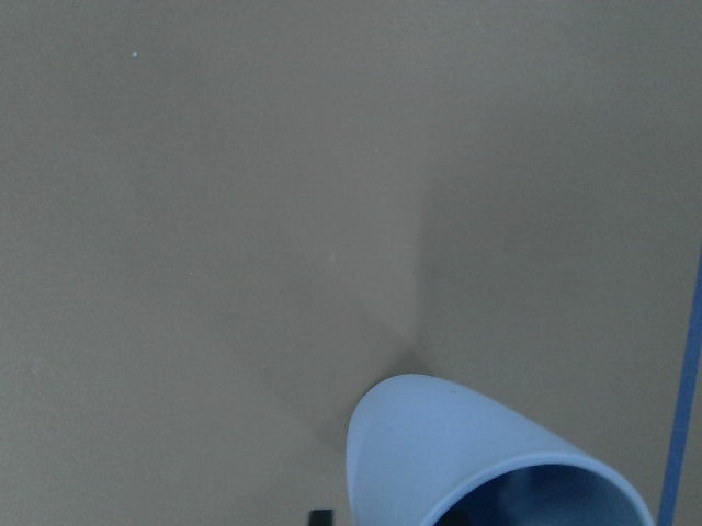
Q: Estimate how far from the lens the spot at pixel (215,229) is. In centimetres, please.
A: 20.7 cm.
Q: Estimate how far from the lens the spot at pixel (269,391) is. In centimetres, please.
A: 22.0 cm.
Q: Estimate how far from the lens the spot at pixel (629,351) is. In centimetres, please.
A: 25.7 cm.
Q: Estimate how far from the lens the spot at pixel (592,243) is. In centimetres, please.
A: 24.5 cm.
